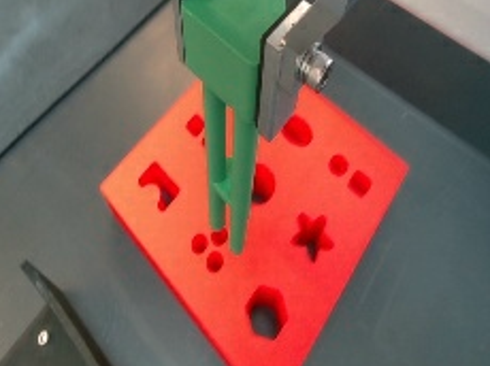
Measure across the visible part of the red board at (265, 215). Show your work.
True size ~ 23.0 cm
Edge pixels: (183, 301), (355, 121)
Size in the image = sqrt((355 - 183)**2 + (301 - 121)**2) = 249 px
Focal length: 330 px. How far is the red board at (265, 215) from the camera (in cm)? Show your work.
Distance from the camera = focal length * true size / size in the image = 330 * 23.0 / 249 = 30.5 cm
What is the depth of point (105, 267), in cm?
35.7
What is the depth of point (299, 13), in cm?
11.4
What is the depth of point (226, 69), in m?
0.129
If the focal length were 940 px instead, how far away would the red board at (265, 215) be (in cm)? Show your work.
Distance from the camera = focal length * true size / size in the image = 940 * 23.0 / 249 = 86.8 cm
